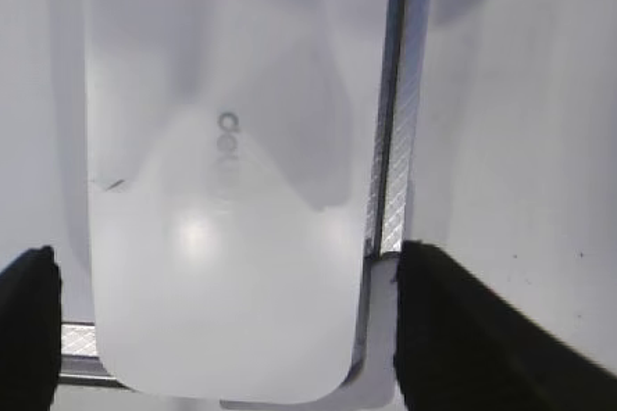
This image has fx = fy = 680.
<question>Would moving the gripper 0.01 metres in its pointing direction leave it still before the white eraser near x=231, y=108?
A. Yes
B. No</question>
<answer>A. Yes</answer>
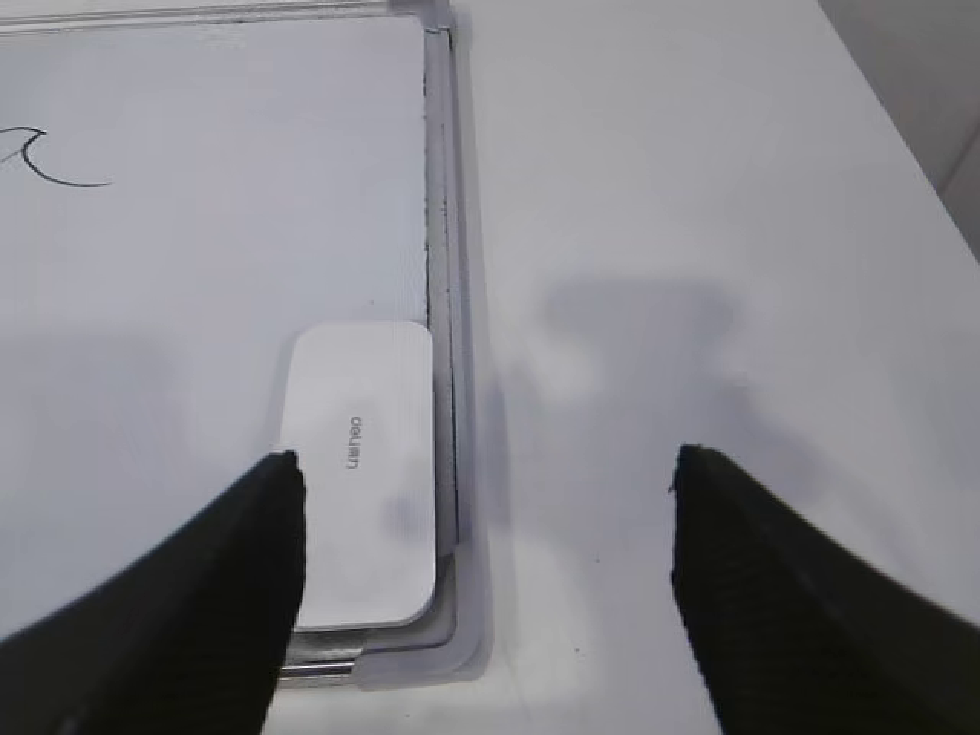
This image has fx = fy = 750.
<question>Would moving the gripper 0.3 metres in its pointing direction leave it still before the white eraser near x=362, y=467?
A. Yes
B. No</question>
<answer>B. No</answer>
